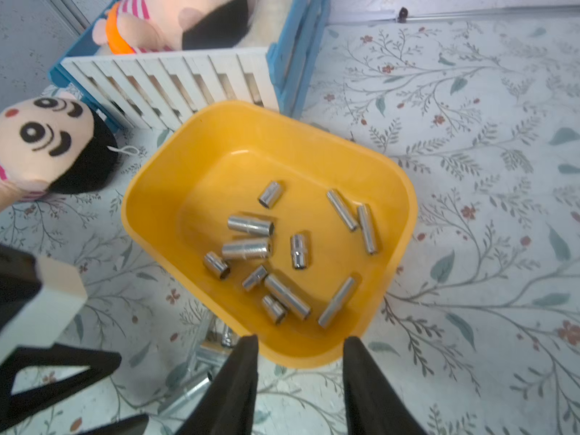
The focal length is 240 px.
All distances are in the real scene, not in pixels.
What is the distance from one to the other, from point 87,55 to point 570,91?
586mm

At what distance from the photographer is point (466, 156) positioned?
25.3 cm

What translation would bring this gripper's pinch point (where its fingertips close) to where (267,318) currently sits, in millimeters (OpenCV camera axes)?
(-23, 34, 122)

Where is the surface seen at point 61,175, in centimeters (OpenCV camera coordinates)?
(-25.9, -4.5, 28.5)

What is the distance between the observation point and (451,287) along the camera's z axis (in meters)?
0.205

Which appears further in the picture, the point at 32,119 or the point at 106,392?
the point at 32,119

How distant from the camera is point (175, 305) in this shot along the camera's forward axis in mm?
251

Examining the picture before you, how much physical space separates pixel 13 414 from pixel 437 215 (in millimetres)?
365

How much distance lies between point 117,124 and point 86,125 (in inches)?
3.49

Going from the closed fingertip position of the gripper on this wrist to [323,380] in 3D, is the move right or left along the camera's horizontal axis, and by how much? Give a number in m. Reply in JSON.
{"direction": "right", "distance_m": 0.024}

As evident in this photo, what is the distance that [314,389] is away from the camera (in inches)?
7.77

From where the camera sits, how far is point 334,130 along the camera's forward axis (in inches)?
11.99

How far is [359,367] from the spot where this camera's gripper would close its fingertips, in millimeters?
27

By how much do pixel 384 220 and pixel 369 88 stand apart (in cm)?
18.8

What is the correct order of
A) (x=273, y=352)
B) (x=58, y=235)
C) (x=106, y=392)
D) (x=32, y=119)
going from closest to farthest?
(x=273, y=352), (x=106, y=392), (x=32, y=119), (x=58, y=235)

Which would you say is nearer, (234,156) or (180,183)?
(180,183)

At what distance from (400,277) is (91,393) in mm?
299

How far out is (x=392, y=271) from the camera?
158 millimetres

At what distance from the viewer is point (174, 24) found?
0.878ft

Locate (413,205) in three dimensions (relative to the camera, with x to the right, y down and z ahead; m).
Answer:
(0.090, -0.008, 0.173)

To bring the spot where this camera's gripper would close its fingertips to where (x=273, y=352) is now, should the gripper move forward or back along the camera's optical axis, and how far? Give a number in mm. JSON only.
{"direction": "forward", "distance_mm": 56}

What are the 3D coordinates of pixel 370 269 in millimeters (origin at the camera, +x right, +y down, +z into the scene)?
(74, 44, 222)

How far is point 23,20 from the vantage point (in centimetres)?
51.7

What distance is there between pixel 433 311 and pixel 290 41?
28.0cm

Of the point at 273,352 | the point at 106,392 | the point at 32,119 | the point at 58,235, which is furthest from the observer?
the point at 58,235

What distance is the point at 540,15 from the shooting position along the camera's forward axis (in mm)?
318

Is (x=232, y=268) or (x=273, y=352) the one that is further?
(x=232, y=268)
